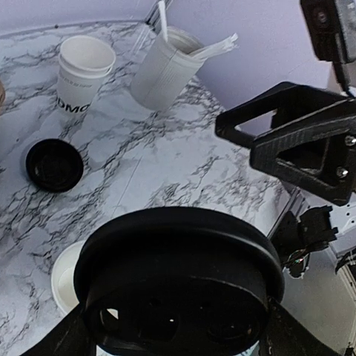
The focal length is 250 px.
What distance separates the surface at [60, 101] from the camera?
387mm.

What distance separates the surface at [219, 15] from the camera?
622mm.

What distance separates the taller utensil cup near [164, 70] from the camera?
442mm.

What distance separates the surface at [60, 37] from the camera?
490mm.

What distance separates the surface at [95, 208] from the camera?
367mm.

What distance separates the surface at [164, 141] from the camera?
502mm.

